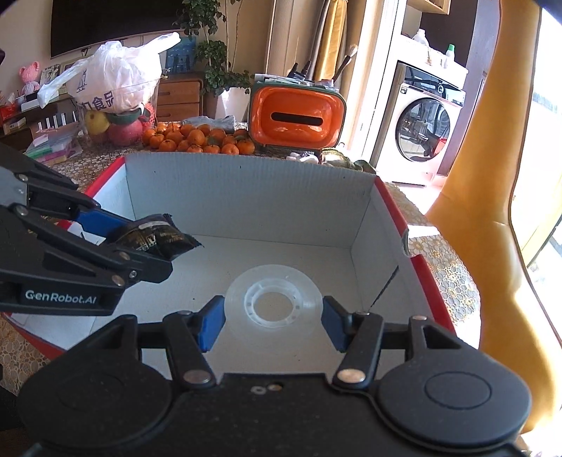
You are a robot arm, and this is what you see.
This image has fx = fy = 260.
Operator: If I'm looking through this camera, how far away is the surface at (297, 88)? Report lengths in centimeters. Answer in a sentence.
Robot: The photo places the surface at (297, 88) at a depth of 43.1 cm.
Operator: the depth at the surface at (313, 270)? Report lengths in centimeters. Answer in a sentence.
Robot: The distance between the lens and the surface at (313, 270) is 29.2 cm.
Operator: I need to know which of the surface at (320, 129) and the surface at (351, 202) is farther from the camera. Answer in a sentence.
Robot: Comparing how far the surface at (320, 129) and the surface at (351, 202) are from the camera, the farther is the surface at (320, 129).
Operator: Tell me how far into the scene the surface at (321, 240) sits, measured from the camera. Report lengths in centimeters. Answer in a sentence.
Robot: The surface at (321, 240) lies at roughly 31.7 cm from the camera.
